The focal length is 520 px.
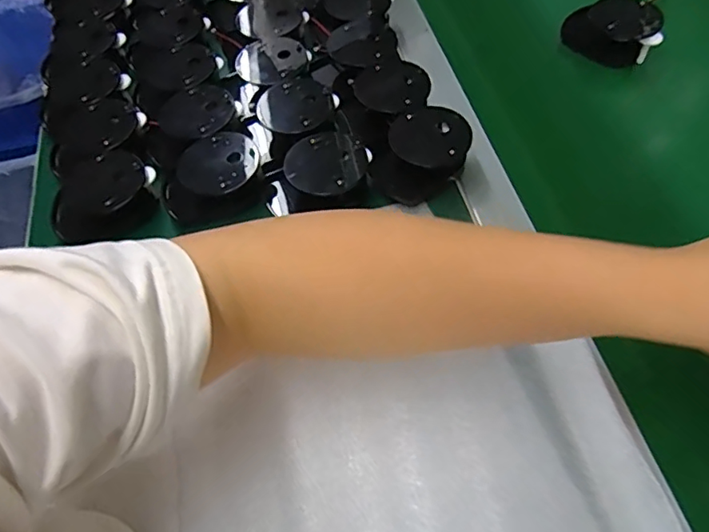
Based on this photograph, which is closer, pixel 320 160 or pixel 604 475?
pixel 604 475

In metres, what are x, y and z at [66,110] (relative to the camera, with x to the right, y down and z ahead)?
(-0.249, -0.134, 0.459)

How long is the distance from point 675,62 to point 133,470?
3.644ft

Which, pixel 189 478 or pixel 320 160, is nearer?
pixel 189 478

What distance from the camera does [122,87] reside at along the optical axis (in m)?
0.484

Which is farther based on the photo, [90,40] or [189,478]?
[90,40]

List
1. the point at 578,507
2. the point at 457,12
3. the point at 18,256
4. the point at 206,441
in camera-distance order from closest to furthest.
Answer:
the point at 18,256
the point at 578,507
the point at 206,441
the point at 457,12

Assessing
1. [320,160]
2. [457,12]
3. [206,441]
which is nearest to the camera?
[206,441]

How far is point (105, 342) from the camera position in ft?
0.657

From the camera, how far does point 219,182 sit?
402 millimetres

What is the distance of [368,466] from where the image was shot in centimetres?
30.3

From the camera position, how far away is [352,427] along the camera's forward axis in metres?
0.317

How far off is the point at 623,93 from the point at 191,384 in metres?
1.055

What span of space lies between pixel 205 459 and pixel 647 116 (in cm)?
106.4

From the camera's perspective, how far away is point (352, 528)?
28.4cm

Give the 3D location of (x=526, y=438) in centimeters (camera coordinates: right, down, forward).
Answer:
(10.1, 10.2, 30.5)

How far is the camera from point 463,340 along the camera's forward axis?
27.1 centimetres

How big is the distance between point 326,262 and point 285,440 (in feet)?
0.424

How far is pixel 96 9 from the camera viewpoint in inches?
21.29

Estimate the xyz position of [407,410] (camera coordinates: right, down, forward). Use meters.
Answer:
(0.032, 0.088, 0.318)

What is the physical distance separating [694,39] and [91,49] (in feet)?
3.244

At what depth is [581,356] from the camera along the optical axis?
337 millimetres

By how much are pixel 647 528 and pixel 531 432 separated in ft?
0.242
